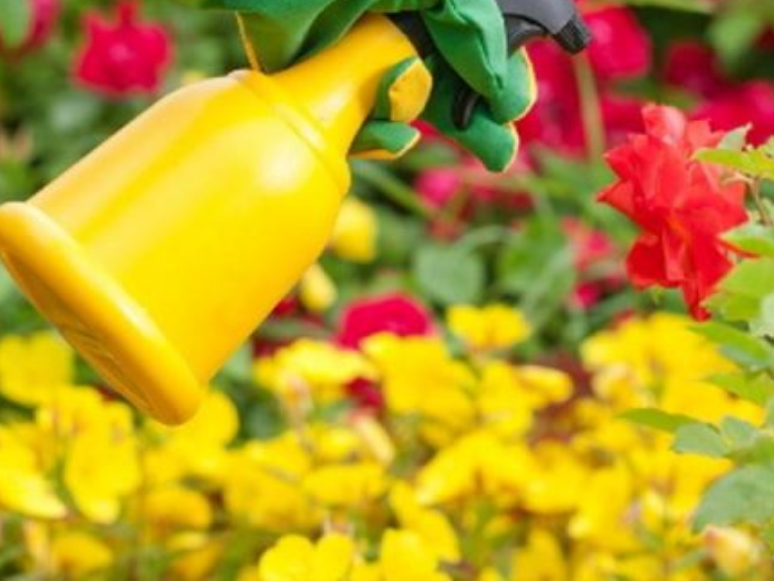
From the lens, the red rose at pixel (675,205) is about 1.41 metres away.
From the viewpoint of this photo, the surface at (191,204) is 1.41 metres away.
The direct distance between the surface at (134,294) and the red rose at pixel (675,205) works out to 0.23 metres.
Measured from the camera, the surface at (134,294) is 1.38 metres away.
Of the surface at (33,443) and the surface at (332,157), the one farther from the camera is the surface at (33,443).
